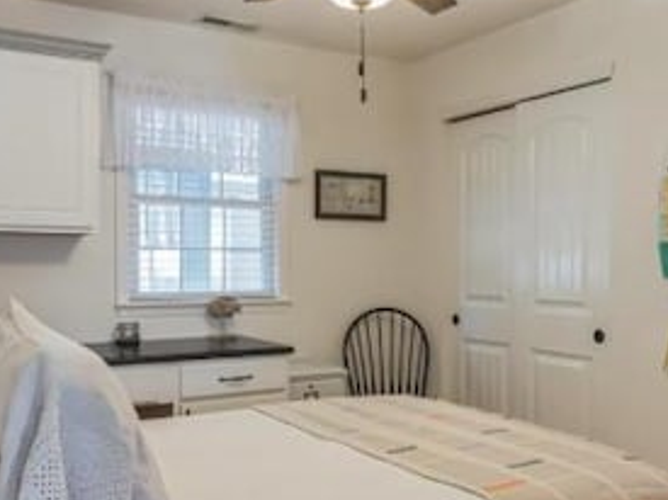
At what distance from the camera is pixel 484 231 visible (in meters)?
4.23

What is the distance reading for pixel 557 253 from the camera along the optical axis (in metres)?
3.73

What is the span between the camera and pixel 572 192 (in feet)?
11.9

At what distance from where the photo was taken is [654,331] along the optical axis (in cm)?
322

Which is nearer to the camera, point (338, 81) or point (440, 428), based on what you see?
point (440, 428)

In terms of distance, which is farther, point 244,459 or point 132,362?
point 132,362

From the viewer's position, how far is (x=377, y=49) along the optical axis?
4.45m

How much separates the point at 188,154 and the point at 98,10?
2.61 ft

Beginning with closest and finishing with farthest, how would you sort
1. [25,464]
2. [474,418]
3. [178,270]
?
[25,464]
[474,418]
[178,270]

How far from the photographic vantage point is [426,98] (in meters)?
4.63

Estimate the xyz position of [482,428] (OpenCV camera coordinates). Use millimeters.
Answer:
(442, 526, 2351)

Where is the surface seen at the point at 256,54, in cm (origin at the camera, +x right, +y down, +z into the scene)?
(-41, -105, 422)

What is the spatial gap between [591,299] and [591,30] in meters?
1.22

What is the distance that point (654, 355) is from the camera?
3222 millimetres

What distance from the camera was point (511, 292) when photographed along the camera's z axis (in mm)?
4032

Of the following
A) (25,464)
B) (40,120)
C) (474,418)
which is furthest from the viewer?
(40,120)

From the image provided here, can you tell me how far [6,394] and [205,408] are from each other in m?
2.19

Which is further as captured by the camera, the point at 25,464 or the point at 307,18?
the point at 307,18

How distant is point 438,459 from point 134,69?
8.68 feet

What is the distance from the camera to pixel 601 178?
3.47 metres

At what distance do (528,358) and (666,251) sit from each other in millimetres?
1030

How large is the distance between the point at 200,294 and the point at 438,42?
1.88m

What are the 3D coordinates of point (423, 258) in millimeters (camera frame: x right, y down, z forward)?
(540, 46, 4688)
